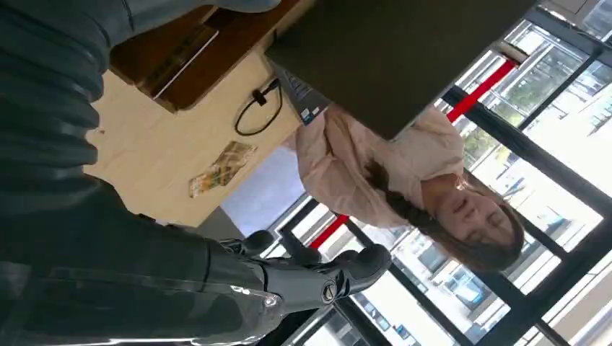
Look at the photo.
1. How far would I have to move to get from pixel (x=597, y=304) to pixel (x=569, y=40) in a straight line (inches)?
101.1 in.
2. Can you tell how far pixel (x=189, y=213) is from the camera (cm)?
59.9 cm.
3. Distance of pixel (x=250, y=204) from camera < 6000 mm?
Yep.
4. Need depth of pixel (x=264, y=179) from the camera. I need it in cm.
248.9 cm.
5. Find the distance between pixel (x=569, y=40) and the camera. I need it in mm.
3169 mm.
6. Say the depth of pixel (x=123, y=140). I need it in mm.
377 mm.
